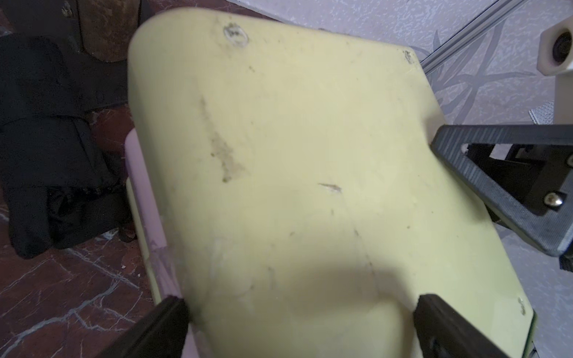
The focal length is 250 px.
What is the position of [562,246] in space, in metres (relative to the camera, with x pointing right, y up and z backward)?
(0.139, -0.032, -0.116)

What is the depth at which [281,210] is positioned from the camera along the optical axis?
8.2 cm

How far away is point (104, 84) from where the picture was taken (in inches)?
11.25

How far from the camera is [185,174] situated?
7.6 cm

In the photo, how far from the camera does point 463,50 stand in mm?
668

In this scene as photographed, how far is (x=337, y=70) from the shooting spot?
4.75 inches

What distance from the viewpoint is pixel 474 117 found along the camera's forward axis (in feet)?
2.142

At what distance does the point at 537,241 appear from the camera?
4.78 inches

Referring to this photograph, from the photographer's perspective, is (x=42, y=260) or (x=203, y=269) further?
(x=42, y=260)

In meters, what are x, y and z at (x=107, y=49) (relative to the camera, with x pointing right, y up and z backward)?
(-0.195, 0.134, -0.277)

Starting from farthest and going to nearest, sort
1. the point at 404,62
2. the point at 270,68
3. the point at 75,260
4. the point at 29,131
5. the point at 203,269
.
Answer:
1. the point at 75,260
2. the point at 29,131
3. the point at 404,62
4. the point at 270,68
5. the point at 203,269

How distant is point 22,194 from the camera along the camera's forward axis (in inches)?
7.62

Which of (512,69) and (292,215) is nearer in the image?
(292,215)

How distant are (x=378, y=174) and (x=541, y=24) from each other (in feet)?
2.530

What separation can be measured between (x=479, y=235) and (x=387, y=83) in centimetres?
10.0

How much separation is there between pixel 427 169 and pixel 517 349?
9.7cm

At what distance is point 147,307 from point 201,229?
0.744 feet

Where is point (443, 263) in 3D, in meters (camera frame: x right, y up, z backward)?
(0.075, -0.037, -0.114)

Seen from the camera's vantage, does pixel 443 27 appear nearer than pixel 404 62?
No

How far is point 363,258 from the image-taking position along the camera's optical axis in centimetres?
9.1

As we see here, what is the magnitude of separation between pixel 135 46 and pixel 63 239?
0.189m

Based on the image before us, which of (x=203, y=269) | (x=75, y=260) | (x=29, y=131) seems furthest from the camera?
(x=75, y=260)
